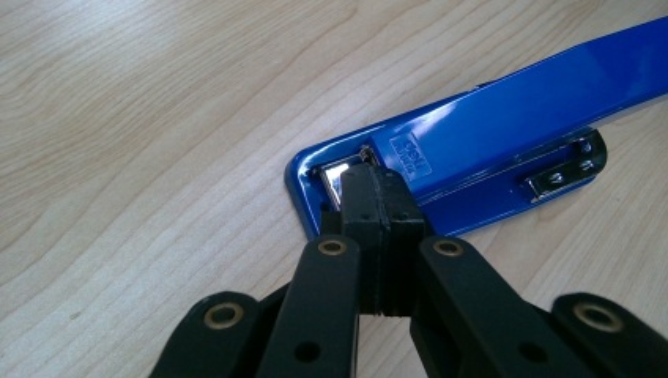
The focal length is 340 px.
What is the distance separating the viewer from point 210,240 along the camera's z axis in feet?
0.393

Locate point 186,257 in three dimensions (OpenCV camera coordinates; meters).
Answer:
(-0.050, 0.023, 0.116)

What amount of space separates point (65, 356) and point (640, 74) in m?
0.199

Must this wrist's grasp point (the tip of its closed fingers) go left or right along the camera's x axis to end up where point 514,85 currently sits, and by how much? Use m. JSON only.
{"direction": "right", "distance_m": 0.049}

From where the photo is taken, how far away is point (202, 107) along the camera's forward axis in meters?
0.136

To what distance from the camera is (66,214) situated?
4.51 inches

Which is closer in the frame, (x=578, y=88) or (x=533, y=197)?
(x=578, y=88)

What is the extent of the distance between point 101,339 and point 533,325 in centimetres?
11.8

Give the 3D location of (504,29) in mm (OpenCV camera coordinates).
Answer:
(92, -86, 183)

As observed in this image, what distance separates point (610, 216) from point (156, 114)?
0.199m

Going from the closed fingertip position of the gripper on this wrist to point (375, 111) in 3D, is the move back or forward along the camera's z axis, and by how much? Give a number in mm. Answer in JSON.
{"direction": "forward", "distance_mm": 38}

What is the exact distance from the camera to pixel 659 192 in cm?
16.2

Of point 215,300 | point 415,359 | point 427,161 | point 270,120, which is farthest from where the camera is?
point 270,120

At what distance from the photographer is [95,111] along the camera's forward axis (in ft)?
0.421

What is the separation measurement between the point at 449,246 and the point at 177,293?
0.290ft

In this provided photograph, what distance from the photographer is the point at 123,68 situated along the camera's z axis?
0.136 meters

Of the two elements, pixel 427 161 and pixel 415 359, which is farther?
pixel 415 359

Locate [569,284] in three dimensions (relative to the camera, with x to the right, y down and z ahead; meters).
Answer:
(0.095, 0.039, 0.137)

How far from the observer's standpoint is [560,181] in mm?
135

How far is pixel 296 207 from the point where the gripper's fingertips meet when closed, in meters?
0.028

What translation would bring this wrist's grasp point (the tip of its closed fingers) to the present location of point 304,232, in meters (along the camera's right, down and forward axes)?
(-0.021, 0.014, 0.014)

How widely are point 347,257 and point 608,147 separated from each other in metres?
0.167

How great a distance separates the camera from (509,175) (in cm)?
13.7

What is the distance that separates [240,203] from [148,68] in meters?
0.069

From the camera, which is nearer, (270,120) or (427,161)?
(427,161)

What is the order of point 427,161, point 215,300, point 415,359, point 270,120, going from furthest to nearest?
point 270,120 → point 415,359 → point 427,161 → point 215,300

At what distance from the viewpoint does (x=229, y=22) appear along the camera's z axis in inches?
6.01
